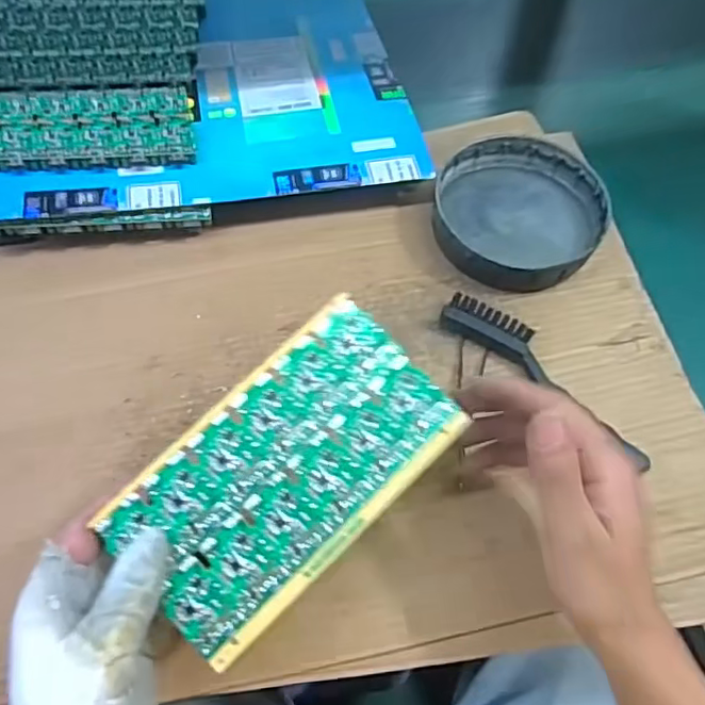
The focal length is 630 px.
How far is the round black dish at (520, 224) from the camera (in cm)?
50.4
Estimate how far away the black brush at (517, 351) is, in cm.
44.4
